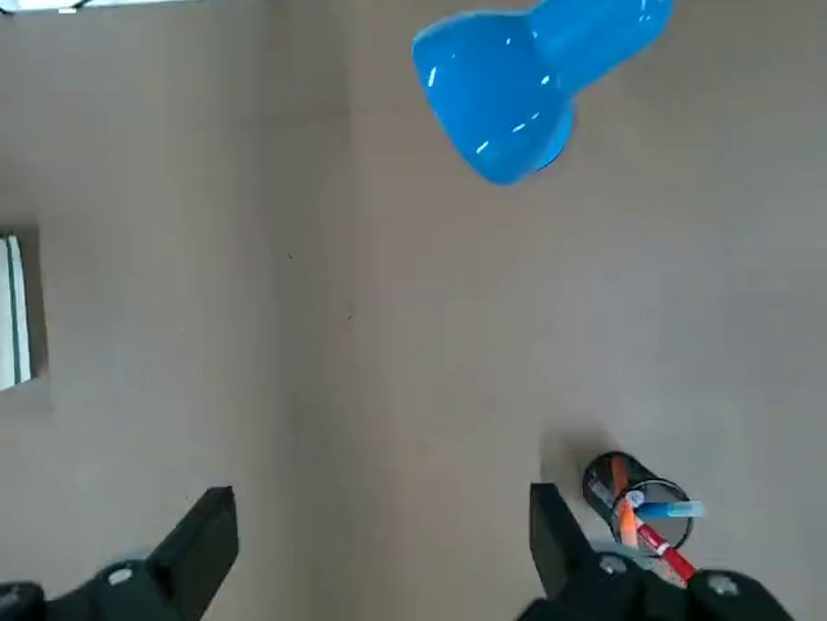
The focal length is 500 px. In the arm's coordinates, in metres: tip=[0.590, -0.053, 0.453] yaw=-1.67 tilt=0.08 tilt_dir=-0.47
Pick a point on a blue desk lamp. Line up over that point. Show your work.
Blue desk lamp: pixel (500, 71)
Where the gripper would land: (398, 343)
Gap right in the picture ≈ 0.060 m
Gap up in the picture ≈ 0.184 m
Picture right, in the arm's axes = (cos(yaw), sin(yaw)) = (cos(-1.67), sin(-1.67)) = (-0.099, -0.995)
Picture up, in the arm's axes = (-sin(yaw), cos(yaw)) = (0.995, -0.099)
Move = gap right × picture right + gap up × picture up = 0.060 × (-0.099, -0.995) + 0.184 × (0.995, -0.099) = (0.177, -0.078) m
Goal = tip + move = (0.590, -0.053) + (0.177, -0.078) = (0.767, -0.131) m
Distance to move = √(0.177² + (-0.078)²) = 0.193 m
Already lined up (within 0.02 m)? 0.193 ≥ 0.02, so no
